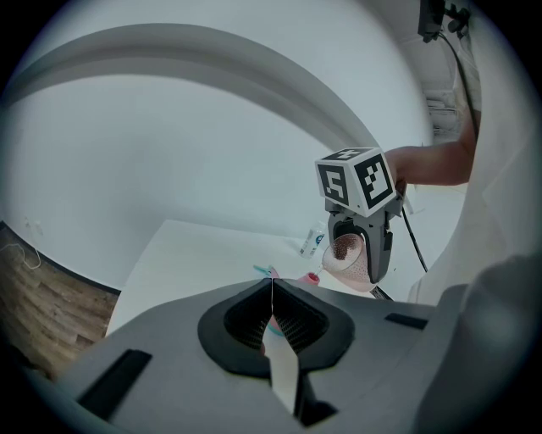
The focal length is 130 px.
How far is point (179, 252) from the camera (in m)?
0.33
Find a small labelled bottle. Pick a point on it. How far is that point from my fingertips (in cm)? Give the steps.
Where the fingertips would meet: pixel (280, 275), depth: about 11.0 cm
Small labelled bottle: pixel (317, 232), depth: about 53.6 cm
Forward = object depth - fingertip depth = 53.6 - 11.0 = 42.6 cm
Right of the fingertips: about 19.0 cm
Down from the fingertips: about 1.5 cm
Straight-line distance = sqrt(forward^2 + right^2 + down^2) = sqrt(42.6^2 + 19.0^2 + 1.5^2) = 46.7 cm
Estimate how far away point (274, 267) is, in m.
0.44
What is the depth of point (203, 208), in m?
0.53
